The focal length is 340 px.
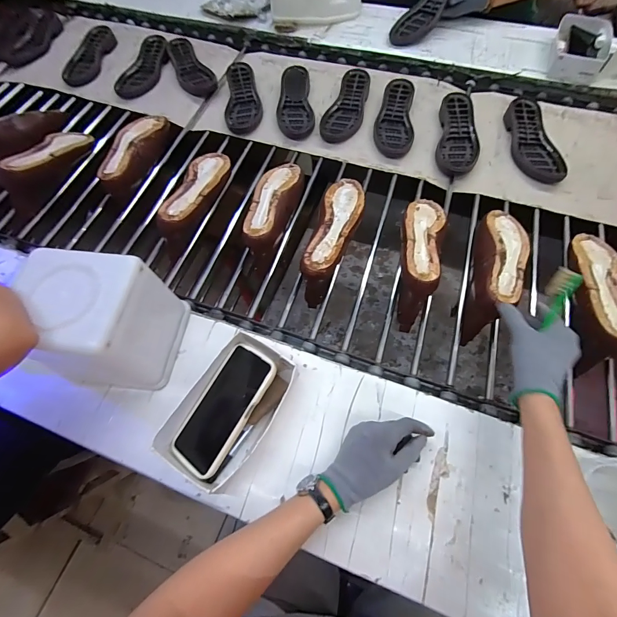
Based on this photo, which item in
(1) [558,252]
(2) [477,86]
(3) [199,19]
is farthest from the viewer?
(3) [199,19]

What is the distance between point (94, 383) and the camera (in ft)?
1.770

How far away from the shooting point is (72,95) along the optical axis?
95.0 centimetres

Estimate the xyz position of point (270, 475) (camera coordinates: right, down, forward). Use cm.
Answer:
(-5.0, 22.4, 47.0)

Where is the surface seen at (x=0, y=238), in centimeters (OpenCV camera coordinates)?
(-62.4, -14.5, 70.9)

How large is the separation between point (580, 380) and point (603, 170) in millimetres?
463

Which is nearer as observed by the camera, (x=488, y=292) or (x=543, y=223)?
(x=488, y=292)

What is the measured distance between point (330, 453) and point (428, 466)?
0.132 metres

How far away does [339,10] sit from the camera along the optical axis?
94.5 centimetres

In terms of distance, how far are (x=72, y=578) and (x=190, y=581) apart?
1.208 metres

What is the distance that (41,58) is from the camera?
42.79 inches

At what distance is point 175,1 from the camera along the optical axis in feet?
3.531

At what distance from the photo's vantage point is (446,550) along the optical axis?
42.2 centimetres

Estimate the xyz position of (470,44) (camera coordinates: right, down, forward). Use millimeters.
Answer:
(439, -716, 882)

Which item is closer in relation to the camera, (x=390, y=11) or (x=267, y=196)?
(x=267, y=196)

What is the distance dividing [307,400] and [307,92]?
78.8 cm

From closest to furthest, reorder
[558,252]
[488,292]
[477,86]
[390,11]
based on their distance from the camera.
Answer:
[488,292] < [558,252] < [477,86] < [390,11]

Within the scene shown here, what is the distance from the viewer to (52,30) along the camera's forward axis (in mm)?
1126

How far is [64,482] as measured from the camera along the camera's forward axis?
0.873 meters

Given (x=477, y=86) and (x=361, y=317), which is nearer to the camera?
(x=361, y=317)

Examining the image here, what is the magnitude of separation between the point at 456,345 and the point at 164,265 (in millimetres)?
569

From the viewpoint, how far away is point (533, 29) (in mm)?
882

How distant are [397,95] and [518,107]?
27.8cm
